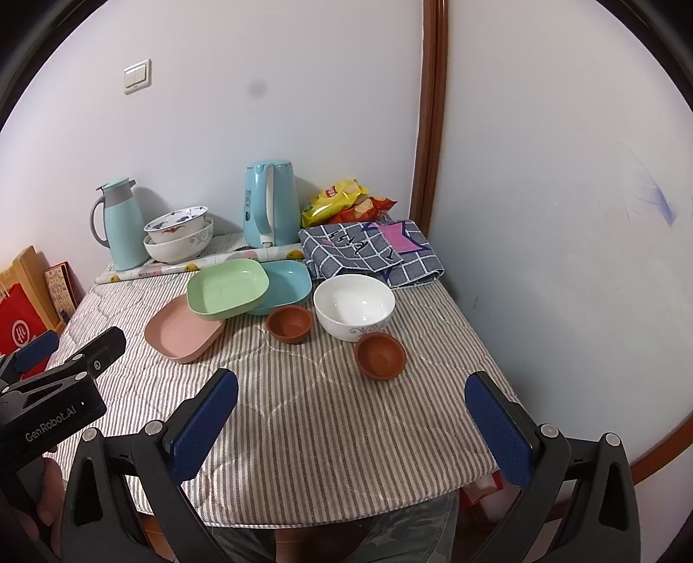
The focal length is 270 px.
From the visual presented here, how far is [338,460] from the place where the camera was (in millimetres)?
263

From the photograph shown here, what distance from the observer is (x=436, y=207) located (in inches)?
28.75

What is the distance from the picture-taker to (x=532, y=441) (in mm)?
59

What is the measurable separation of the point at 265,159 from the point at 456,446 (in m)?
0.740

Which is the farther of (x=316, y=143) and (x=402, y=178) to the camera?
(x=402, y=178)

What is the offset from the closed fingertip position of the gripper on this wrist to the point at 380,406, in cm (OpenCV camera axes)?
(3.5, 10.8, 19.2)

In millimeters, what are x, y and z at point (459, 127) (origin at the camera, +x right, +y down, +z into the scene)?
(269, -417, 532)

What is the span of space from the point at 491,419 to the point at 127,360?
510mm

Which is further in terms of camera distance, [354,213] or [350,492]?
[354,213]

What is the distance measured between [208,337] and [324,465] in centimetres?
24.6

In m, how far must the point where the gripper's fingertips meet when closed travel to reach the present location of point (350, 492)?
0.207

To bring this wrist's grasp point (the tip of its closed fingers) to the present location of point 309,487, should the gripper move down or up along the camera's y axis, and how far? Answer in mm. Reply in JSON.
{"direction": "down", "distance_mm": 174}

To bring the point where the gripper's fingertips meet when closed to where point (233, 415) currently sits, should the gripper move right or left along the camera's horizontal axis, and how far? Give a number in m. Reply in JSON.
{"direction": "left", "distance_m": 0.153}

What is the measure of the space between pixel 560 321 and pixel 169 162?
3.157 ft

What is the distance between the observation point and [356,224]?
1.872ft

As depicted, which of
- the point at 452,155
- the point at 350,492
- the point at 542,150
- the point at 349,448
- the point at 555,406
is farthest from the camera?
the point at 452,155

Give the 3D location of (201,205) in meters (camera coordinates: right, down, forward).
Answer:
(-0.424, -0.252, 0.637)

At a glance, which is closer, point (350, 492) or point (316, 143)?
point (350, 492)

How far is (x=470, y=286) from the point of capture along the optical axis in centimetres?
62.3

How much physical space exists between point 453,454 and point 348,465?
12.9 cm

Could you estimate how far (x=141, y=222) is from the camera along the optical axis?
1.755ft

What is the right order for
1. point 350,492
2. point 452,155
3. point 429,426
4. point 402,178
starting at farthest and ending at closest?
point 402,178, point 452,155, point 429,426, point 350,492

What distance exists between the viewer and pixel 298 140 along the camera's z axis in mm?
611

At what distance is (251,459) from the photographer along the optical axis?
0.825 feet

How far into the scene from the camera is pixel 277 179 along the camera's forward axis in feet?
1.738

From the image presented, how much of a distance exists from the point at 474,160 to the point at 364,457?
0.621 meters

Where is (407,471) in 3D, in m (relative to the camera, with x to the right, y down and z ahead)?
(0.064, 0.203, 0.253)
